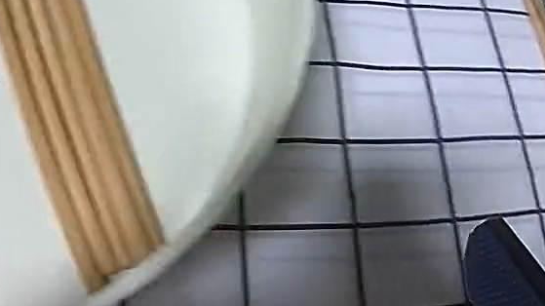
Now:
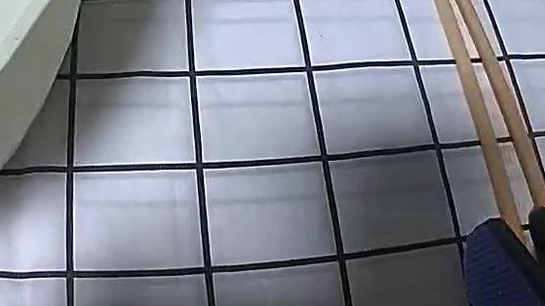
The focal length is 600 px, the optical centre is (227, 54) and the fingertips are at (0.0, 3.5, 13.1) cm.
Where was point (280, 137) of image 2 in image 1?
[418, 202]
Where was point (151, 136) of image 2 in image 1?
[313, 199]
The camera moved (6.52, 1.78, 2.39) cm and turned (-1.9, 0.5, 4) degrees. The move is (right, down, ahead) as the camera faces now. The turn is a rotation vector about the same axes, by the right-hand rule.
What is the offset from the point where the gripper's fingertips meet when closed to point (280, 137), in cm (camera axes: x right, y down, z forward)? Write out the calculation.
Match in image 1: (418, 202)
Lens distortion: too large to triangulate
Depth by eye ≈ 22.6 cm
Right of the camera = (x − centre x) × depth ÷ focal length = (280 − 227) × 22.6 ÷ 600 = 2.0 cm
Down from the camera = (y − centre y) × depth ÷ focal length = (137 − 54) × 22.6 ÷ 600 = 3.1 cm
Offset = (right, down, depth) − fingertips = (2.0, 3.1, 22.6) − (0.0, 3.5, 13.1) = (2.0, -0.4, 9.5) cm
Would closing now pinch that exact spot? no
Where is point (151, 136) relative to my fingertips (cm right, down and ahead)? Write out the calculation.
Match in image 1: (313, 199)
Lens distortion: small
With the camera's turn undone = (313, 199) rotated by (1.9, -0.5, -4) degrees = (316, 172)
Disparity in x = 316 − 151 = 165 px
Pixels from centre = 316 − 227 = 89 px
Depth = (focal length × move right − pixels from centre × move ahead) ÷ disparity = (600 × 6.52 − 89 × 2.39) ÷ 165 = (3912 − 212.71) ÷ 165 = 3699.29 ÷ 165 = 22.4 cm
Right of the camera = (x − centre x) × depth ÷ focal length = (151 − 227) × 22.4 ÷ 600 = -2.8 cm
Down from the camera = (y − centre y) × depth ÷ focal length = (136 − 54) × 22.4 ÷ 600 = 3.1 cm
Offset = (right, down, depth) − fingertips = (-2.8, 3.1, 22.4) − (0.0, 3.5, 13.1) = (-2.8, -0.4, 9.3) cm
Would closing now pinch that exact spot? no
